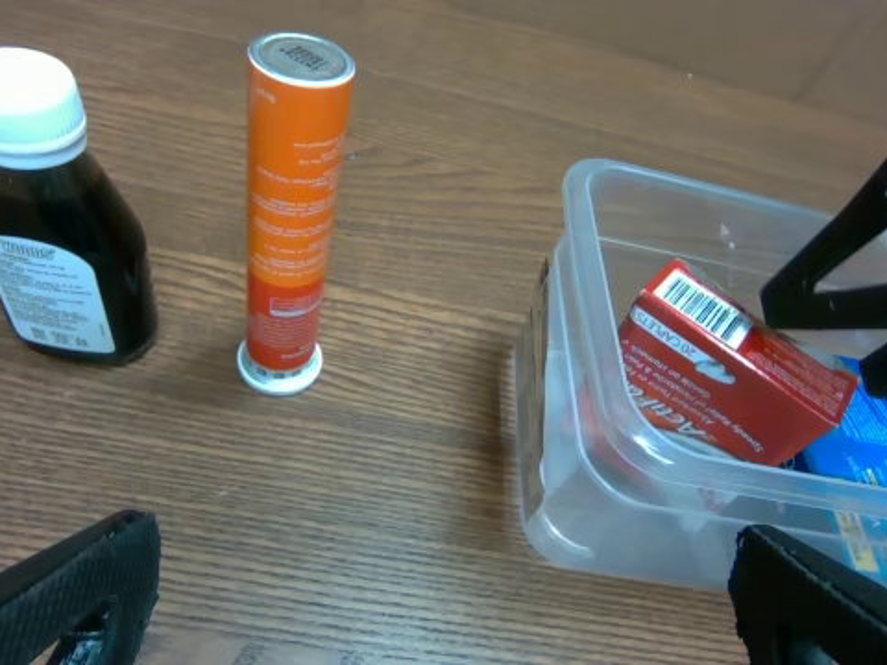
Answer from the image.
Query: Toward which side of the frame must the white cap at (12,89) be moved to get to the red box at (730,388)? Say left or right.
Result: right
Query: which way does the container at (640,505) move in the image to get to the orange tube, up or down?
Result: up
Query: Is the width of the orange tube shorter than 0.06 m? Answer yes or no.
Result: yes
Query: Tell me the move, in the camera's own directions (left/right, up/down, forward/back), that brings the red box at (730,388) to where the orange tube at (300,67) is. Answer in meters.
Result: left by 0.129 m / up by 0.085 m / back by 0.044 m
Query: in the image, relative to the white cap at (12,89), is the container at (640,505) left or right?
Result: right
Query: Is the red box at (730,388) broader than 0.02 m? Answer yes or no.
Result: yes
